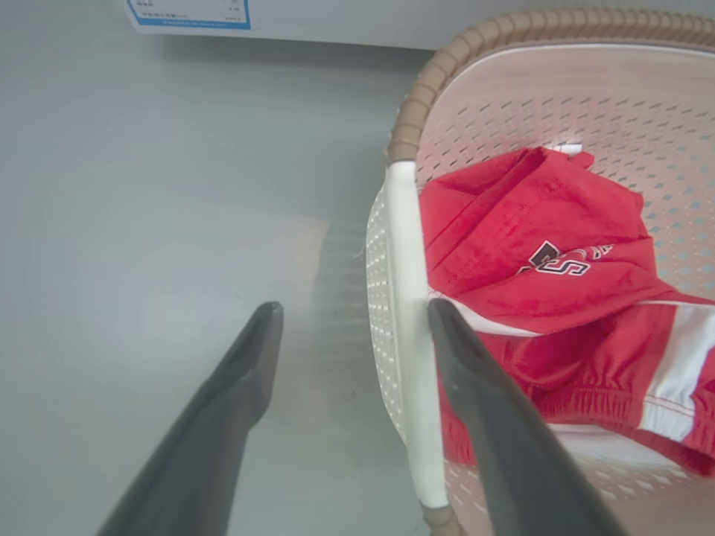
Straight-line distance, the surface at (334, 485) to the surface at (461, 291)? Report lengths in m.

The distance is about 0.167 m.

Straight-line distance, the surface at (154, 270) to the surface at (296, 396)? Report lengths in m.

The distance is about 0.129 m.

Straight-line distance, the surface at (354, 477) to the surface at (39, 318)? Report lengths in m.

The distance is about 0.239 m.

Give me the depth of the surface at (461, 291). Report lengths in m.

Maybe 0.231 m.

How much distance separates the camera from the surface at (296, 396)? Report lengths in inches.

10.0 in, roughly.

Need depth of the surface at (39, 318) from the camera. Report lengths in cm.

It's about 23.0 cm away.

